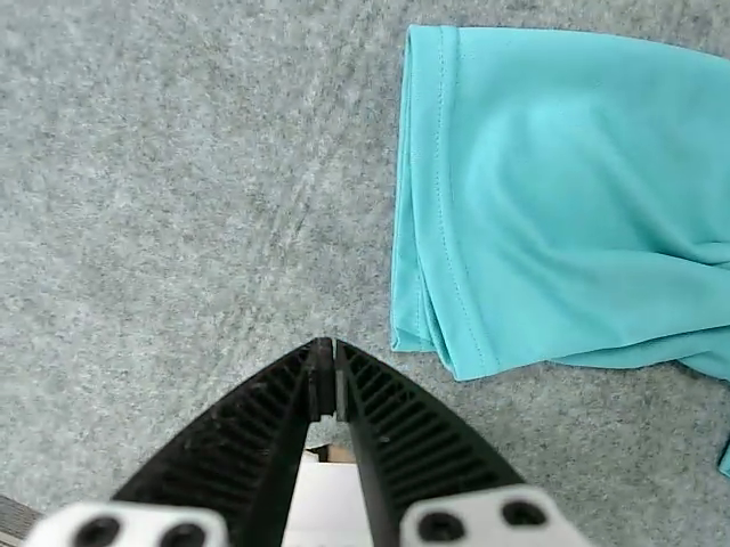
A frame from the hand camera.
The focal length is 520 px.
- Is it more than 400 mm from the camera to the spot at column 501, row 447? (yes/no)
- No.
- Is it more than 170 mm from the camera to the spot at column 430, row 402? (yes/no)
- No.
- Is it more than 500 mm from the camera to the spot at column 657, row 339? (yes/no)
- No.
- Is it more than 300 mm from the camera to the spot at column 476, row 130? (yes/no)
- No.
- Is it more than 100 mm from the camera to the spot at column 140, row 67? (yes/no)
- Yes.
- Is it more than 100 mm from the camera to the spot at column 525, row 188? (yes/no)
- Yes.
